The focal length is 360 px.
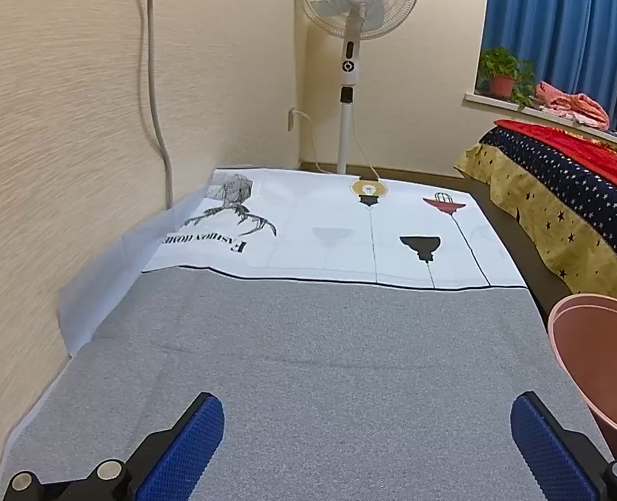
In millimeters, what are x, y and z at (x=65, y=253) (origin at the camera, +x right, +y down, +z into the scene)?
(-229, -5, 283)

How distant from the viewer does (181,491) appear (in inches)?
2.92

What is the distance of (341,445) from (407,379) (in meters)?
0.083

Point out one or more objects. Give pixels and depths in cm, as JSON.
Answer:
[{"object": "grey tabletop", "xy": [344, 355], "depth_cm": 29.5}]

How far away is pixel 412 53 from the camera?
1.389 m

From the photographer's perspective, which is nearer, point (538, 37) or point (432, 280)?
point (432, 280)

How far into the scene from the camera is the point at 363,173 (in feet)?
5.377

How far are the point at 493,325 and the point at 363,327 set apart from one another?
0.434 ft

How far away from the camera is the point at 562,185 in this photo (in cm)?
62.0

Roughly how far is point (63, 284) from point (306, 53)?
4.908ft

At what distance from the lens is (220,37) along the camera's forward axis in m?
0.566

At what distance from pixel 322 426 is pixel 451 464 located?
0.095 m

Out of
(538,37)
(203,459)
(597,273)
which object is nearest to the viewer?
(203,459)

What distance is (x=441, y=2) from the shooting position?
4.101ft

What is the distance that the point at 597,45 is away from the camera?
156.7cm

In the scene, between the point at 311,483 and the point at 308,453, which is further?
the point at 308,453

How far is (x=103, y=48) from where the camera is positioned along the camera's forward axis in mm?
282

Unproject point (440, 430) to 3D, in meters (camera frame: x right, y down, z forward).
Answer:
(0.092, 0.128, 0.223)
